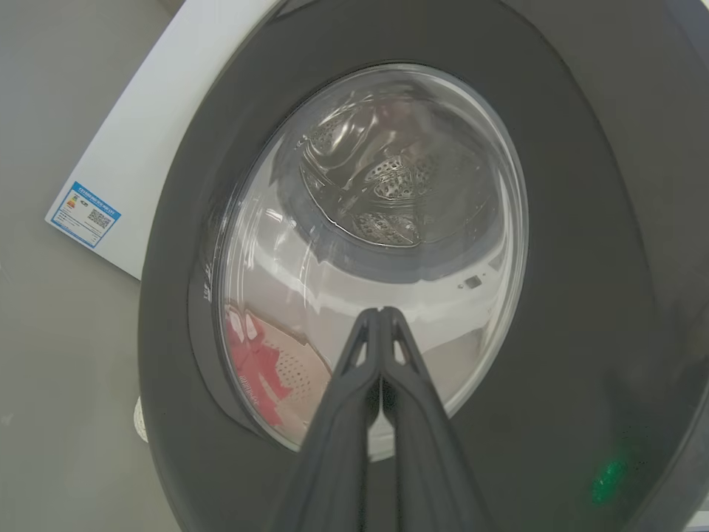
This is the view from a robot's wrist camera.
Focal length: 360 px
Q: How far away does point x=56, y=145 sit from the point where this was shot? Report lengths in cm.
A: 69.0 centimeters
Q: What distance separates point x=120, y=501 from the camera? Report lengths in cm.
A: 52.5 centimeters
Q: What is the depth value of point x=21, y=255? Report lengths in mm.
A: 582 millimeters
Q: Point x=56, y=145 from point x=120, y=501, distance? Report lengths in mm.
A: 626 millimeters
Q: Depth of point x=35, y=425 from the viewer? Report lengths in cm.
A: 49.9 centimeters
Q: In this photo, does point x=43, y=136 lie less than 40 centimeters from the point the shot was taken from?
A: no
